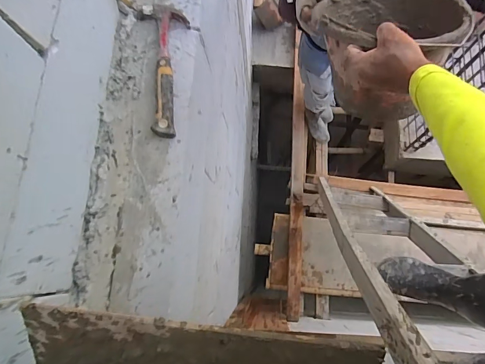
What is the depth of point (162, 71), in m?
0.672
